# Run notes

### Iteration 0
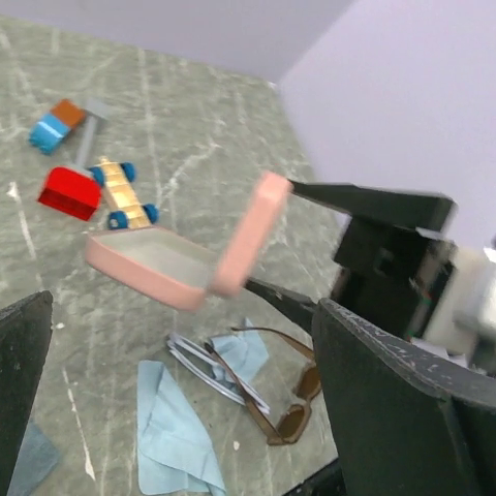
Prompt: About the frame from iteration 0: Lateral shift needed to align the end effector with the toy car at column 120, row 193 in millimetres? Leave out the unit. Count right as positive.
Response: -96


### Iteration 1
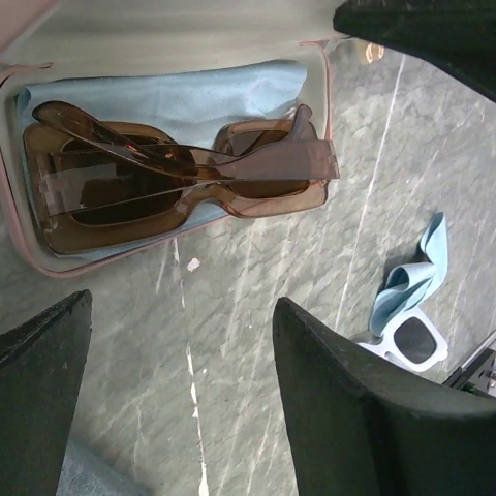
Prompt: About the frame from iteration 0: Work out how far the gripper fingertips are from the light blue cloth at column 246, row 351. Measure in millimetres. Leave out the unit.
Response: 437

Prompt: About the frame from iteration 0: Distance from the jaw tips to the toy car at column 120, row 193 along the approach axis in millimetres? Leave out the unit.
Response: 328

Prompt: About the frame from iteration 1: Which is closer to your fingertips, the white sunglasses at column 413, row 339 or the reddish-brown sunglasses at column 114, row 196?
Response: reddish-brown sunglasses

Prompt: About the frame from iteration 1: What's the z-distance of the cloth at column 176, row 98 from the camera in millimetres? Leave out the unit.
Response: 173

